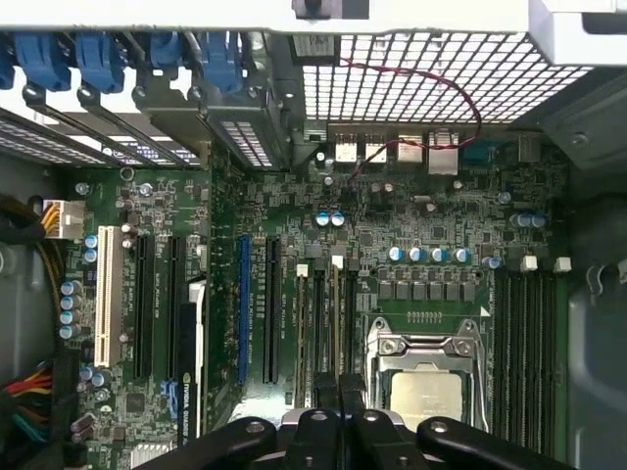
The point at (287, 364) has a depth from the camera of 24.4 centimetres.
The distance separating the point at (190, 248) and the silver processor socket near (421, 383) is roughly 16.6 centimetres.
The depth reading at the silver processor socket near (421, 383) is 23.6 centimetres.
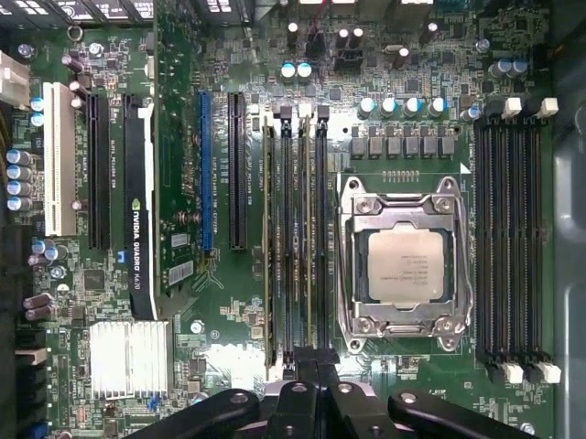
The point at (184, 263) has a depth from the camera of 17.3 centimetres.
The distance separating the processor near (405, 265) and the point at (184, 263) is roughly 12.0 centimetres.
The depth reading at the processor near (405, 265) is 20.6 centimetres.
